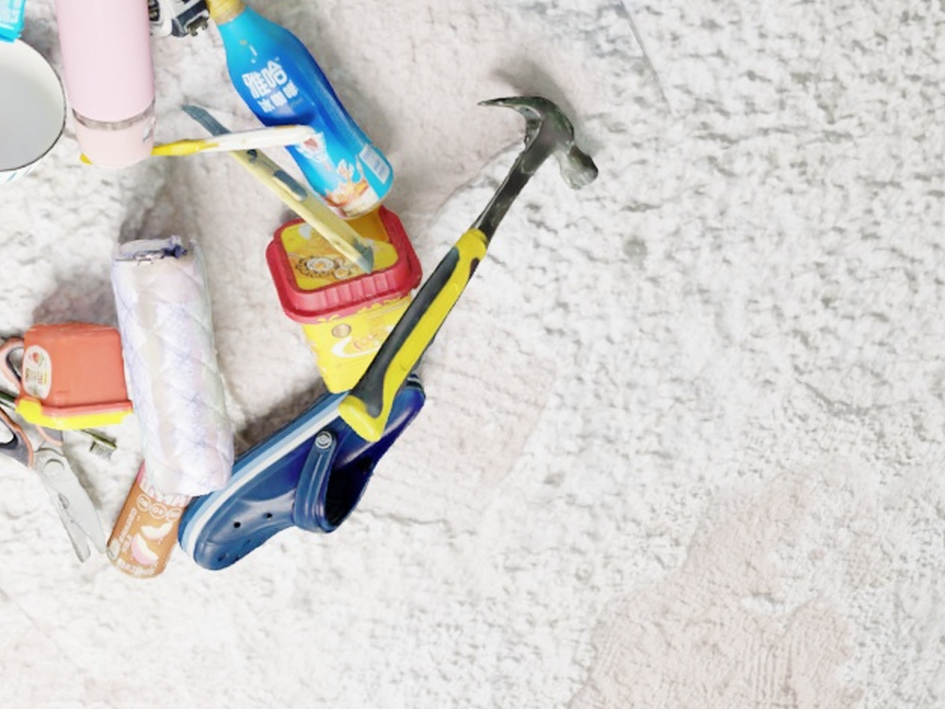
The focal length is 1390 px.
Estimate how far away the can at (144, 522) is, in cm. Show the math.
Edges: (147, 466), (108, 556)
Actual span ≈ 8.6 cm
Apparent span = √((147 - 108)² + (556 - 466)²) = 98 px
Distance = focal length · actual span / apparent span = 1390 · 8.6 / 98 = 122.0 cm
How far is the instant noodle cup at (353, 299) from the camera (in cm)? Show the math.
Edges: (282, 224), (358, 379)
Actual span ≈ 14.3 cm
Apparent span = √((358 - 282)² + (379 - 224)²) = 173 px
Distance = focal length · actual span / apparent span = 1390 · 14.3 / 173 = 114.9 cm
